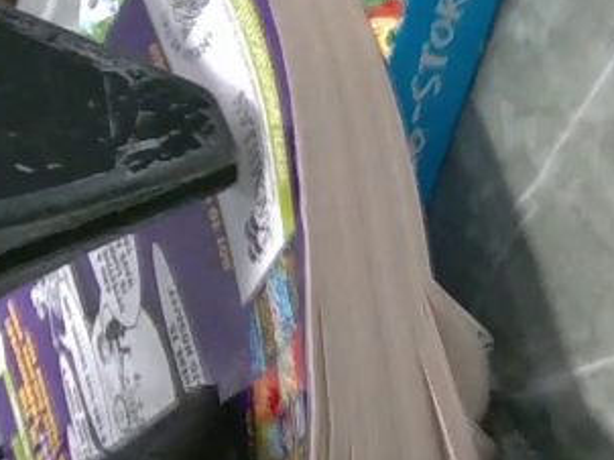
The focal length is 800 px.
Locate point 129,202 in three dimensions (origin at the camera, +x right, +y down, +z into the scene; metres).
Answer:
(-0.027, -0.004, 0.125)

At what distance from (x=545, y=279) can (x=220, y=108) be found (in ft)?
0.21

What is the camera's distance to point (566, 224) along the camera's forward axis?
135 mm

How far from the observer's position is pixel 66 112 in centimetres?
12.4

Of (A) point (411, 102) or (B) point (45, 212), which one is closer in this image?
(B) point (45, 212)

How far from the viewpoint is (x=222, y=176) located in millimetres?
130

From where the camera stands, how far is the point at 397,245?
0.12m

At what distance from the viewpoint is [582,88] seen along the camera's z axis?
13.2 cm

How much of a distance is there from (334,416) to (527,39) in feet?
0.25

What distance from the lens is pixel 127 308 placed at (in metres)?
0.18

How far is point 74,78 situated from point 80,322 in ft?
0.31

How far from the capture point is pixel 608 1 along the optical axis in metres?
0.13

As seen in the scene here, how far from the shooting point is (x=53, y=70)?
12.6 centimetres

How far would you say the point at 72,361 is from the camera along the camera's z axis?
8.35 inches

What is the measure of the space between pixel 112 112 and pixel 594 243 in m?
0.08

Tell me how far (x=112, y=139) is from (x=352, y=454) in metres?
0.06

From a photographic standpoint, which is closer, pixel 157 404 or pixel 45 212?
pixel 45 212

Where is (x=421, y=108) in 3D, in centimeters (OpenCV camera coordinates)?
(2.2, -2.2, 15.0)

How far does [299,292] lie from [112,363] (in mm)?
88

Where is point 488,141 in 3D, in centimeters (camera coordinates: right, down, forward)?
(3.4, -1.6, 15.0)
